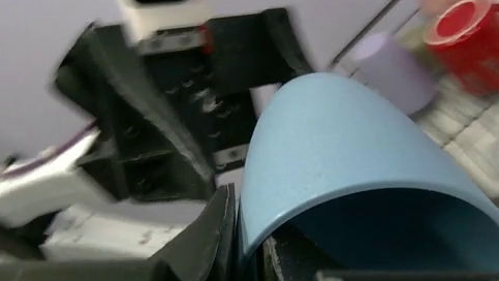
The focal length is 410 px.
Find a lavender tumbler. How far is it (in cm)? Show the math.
Location: (388, 68)
Opposite edges: (361, 41), (425, 106)
Size in pixels = √((425 - 361)² + (106 - 41)²) = 91 px
True size ≈ 12.5 cm
Depth = focal length × true size / size in pixels = 410 × 12.5 / 91 = 56.3 cm
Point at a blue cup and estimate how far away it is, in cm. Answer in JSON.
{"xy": [340, 166], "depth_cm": 9.7}
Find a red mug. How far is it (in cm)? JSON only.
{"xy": [471, 39], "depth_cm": 44.2}
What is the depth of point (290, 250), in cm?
8.8
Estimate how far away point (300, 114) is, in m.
0.136
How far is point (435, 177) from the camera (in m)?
0.093
